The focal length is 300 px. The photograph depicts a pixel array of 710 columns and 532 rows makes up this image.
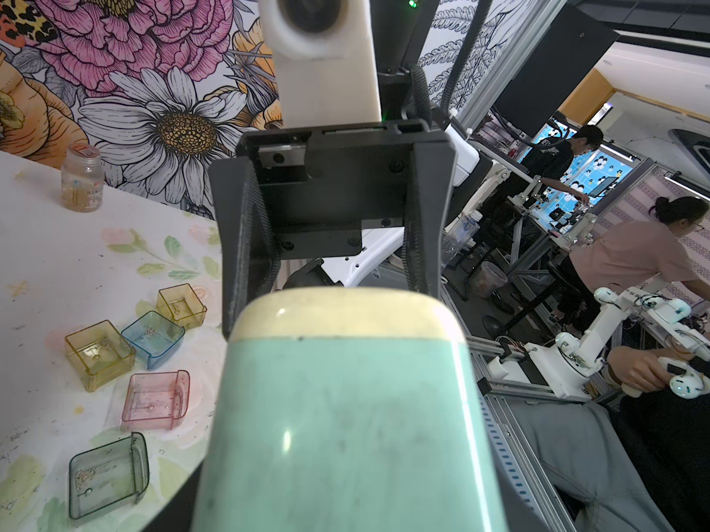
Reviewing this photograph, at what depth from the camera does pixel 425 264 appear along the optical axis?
0.11m

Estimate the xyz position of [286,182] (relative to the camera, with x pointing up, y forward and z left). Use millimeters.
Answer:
(41, 154, 36)

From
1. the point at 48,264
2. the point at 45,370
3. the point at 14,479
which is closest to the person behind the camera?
the point at 14,479

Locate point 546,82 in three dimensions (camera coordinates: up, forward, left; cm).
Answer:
(39.6, 68.7, -43.8)

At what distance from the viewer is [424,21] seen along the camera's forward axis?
0.563ft

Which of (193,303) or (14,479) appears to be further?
(193,303)

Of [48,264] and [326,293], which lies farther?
[48,264]

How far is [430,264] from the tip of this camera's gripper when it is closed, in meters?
0.06

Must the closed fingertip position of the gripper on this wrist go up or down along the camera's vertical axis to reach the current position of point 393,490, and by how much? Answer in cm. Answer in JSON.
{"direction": "up", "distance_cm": 1.6}

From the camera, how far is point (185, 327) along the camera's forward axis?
42.8cm

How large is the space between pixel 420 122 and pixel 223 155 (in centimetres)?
56.8

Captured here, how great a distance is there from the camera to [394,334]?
5.8 centimetres

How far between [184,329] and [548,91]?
87.1 centimetres

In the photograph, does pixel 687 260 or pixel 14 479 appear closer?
pixel 14 479

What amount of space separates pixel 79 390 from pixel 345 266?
1.109 ft

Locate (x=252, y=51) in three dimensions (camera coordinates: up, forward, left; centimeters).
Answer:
(34.7, 50.2, 17.7)

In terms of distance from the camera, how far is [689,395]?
62.8 cm

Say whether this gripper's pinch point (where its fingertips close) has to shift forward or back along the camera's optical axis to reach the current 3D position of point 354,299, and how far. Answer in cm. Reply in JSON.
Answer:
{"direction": "back", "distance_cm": 3.4}

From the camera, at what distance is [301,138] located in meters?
0.15

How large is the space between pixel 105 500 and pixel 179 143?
537 millimetres

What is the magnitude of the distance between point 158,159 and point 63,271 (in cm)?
27.9

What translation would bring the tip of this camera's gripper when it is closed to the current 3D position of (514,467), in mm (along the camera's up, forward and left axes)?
(-311, 488, -305)

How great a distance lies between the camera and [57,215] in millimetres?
453

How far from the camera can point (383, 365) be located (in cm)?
5.5

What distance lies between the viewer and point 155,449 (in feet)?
1.07

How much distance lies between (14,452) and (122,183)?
491 millimetres

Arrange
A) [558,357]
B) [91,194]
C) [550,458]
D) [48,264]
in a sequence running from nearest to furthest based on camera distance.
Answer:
[48,264] → [91,194] → [550,458] → [558,357]
